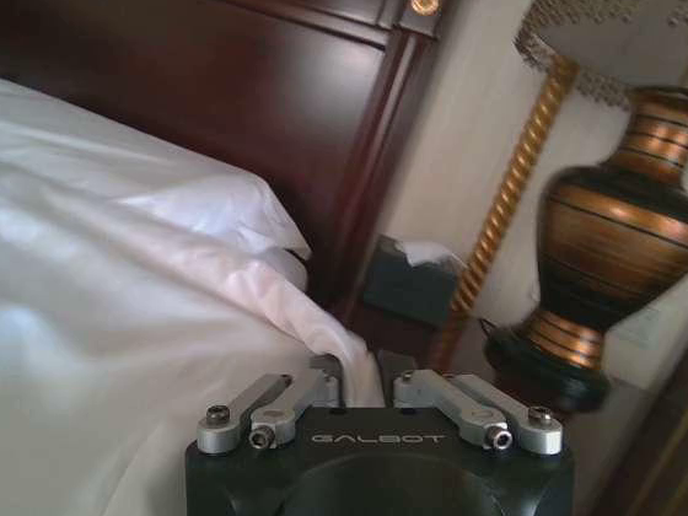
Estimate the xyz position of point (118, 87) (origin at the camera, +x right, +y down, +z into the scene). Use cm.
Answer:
(-49.4, -37.3, 103.9)

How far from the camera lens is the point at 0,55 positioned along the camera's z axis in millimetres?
1113

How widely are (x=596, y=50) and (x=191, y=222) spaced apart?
0.565 m

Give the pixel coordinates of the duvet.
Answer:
[62,277]

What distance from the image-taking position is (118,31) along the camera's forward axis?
1.014 meters

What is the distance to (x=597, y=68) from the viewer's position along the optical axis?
26.48 inches

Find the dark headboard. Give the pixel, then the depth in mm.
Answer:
(234, 43), 946 mm

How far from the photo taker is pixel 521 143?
82.8 centimetres

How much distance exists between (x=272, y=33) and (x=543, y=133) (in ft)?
1.757

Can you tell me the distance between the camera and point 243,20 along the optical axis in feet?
3.053

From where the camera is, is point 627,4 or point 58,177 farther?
point 58,177

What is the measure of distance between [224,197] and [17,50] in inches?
31.54

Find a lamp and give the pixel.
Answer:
(633, 227)

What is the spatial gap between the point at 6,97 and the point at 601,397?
1.012 m

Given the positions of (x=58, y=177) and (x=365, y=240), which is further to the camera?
(x=365, y=240)

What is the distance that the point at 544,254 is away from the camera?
24.62 inches

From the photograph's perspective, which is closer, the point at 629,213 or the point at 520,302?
the point at 629,213

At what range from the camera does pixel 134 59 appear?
1015 mm

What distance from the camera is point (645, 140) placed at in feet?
1.911

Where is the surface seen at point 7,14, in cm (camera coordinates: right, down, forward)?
(-77.3, -56.2, 108.5)
